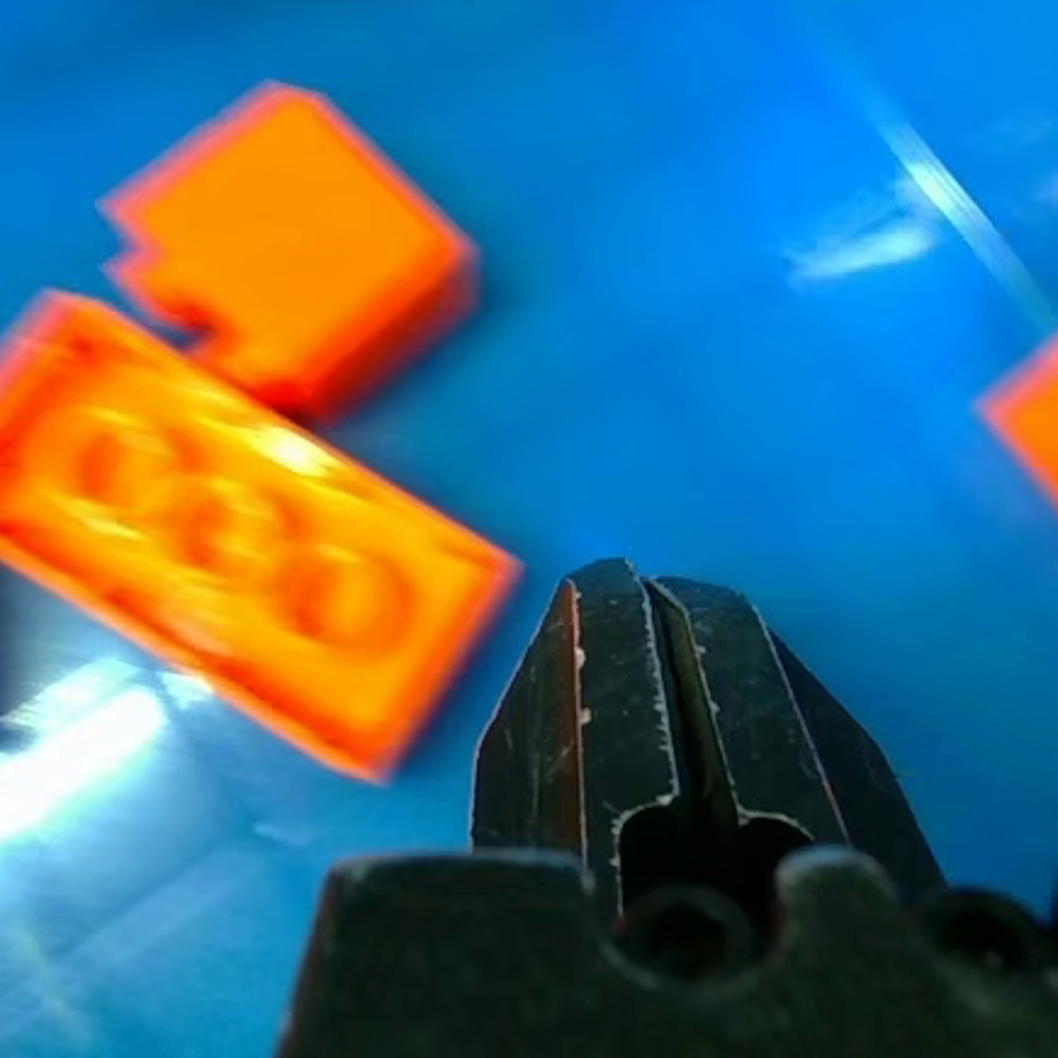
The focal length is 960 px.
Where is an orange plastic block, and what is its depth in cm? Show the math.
Pixel: (105, 468)
Opposite edges: (138, 638), (275, 416)
Span in pixels = √((275 - 138)² + (638 - 416)²) = 261 px
True span ≈ 2.9 cm
Depth = focal length × true span / span in pixels = 960 × 2.9 / 261 = 10.7 cm
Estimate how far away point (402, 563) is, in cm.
10.8
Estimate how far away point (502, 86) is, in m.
0.14
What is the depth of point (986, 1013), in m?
0.05
